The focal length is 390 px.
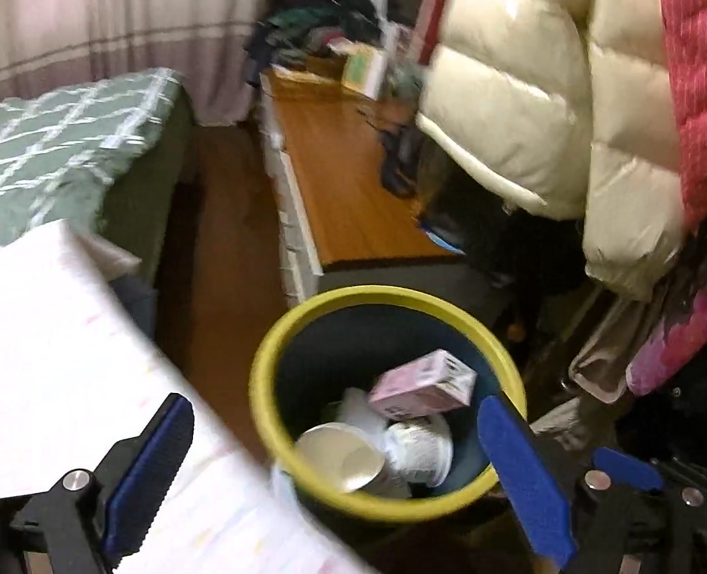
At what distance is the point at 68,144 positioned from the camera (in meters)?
0.908

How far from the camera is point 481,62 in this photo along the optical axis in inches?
15.14

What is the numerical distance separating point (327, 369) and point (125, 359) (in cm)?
22.5

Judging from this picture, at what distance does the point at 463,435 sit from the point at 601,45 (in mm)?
421

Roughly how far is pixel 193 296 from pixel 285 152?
68.5cm

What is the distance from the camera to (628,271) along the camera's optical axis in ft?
0.989

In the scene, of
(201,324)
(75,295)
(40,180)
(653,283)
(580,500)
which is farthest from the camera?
(201,324)

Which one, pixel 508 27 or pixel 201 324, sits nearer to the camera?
pixel 508 27

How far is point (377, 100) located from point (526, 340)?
3.833 feet

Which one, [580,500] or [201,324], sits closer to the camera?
[580,500]

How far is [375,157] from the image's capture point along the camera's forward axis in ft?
3.222

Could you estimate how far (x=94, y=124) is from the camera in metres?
1.036

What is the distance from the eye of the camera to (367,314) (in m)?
0.409

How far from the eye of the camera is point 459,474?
36.2 cm

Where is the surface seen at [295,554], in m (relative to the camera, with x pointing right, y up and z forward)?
(-0.029, -0.141, 0.168)

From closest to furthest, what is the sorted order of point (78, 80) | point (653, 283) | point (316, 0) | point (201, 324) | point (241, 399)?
1. point (653, 283)
2. point (241, 399)
3. point (201, 324)
4. point (316, 0)
5. point (78, 80)

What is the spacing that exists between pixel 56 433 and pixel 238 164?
7.339 ft

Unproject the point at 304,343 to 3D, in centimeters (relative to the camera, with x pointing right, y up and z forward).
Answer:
(-4.8, -5.5, 37.3)

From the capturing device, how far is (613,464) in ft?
0.662

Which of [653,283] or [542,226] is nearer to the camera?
[653,283]

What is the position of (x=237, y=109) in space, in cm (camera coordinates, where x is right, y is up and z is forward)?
(-83.5, 131.1, 256.7)

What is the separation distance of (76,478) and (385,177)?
84.2 cm

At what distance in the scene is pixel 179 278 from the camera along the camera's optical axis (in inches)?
56.73
